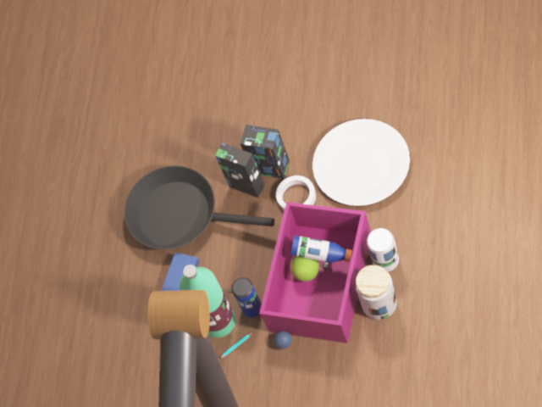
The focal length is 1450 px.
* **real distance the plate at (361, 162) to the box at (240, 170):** 0.3 meters
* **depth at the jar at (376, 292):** 3.4 meters
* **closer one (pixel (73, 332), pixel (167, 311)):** pixel (167, 311)
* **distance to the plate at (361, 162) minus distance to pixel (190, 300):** 0.9 meters
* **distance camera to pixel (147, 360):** 3.6 meters
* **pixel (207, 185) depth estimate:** 3.7 meters
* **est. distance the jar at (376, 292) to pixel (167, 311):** 0.7 meters
